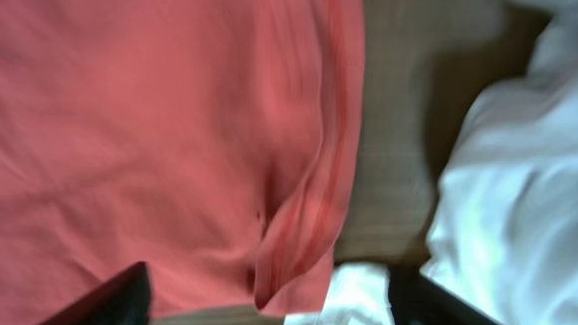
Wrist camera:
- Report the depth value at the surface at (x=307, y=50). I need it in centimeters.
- Roughly 13.1 centimeters
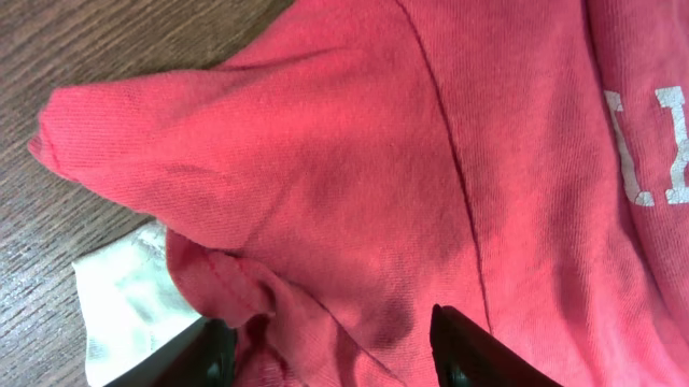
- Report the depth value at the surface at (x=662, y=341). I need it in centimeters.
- Roughly 14.3 centimeters
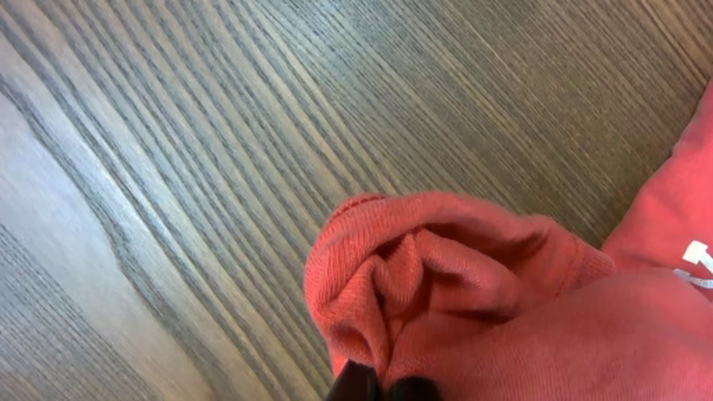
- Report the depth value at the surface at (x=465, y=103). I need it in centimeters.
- Roughly 18.7 centimeters
